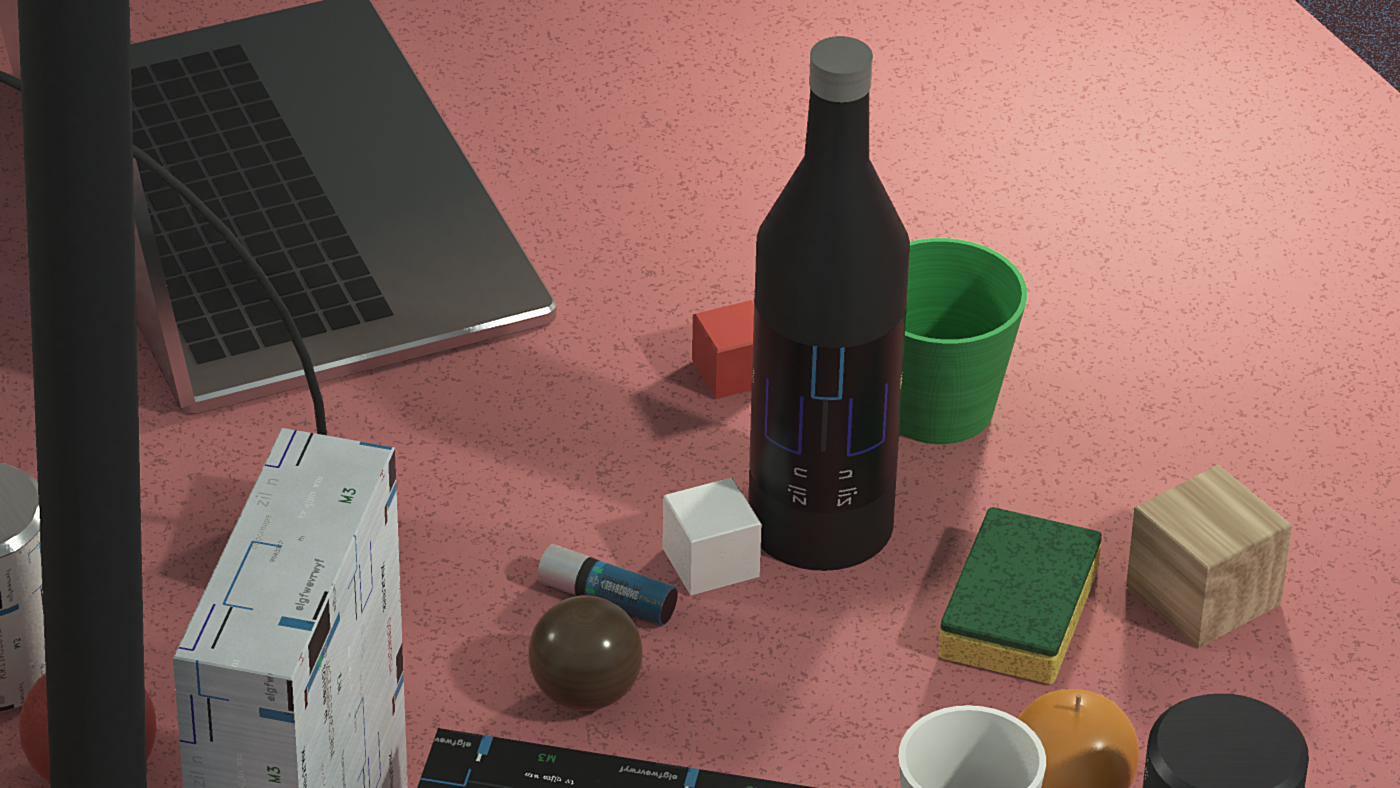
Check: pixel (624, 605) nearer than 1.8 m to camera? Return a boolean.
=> false
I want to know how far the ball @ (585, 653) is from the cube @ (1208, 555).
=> approx 0.32 m
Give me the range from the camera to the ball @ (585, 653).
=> Depth: 2.22 m.
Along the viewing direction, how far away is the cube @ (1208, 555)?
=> Close to 2.27 m.
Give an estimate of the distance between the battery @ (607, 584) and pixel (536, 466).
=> Approximately 0.12 m.
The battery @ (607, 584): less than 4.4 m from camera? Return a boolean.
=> true
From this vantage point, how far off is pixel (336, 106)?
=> I'd say 2.61 m.
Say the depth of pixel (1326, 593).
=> Approximately 2.33 m.
